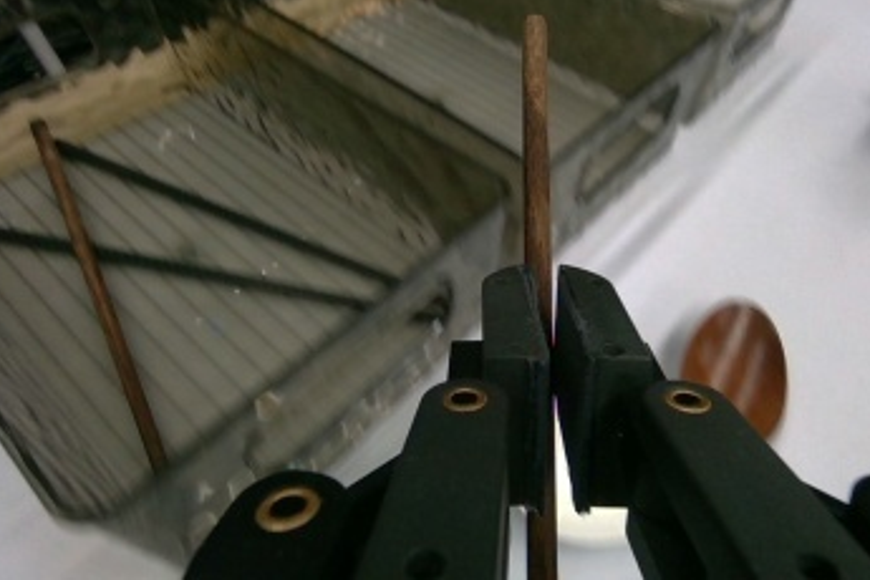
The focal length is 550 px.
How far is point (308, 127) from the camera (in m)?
0.264
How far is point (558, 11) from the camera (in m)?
0.337
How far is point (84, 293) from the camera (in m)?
0.241
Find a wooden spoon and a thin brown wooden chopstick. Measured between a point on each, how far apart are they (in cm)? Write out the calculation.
Wooden spoon: at (732, 359), depth ~ 21.8 cm
Thin brown wooden chopstick: at (44, 137), depth ~ 28.4 cm
Gap in the image plane ~ 34.8 cm
Depth gap = 28.4 - 21.8 = 6.6 cm
Straight-line distance = sqrt(gap in the image plane**2 + depth gap**2) = sqrt(34.8**2 + 6.6**2) = 35.4 cm
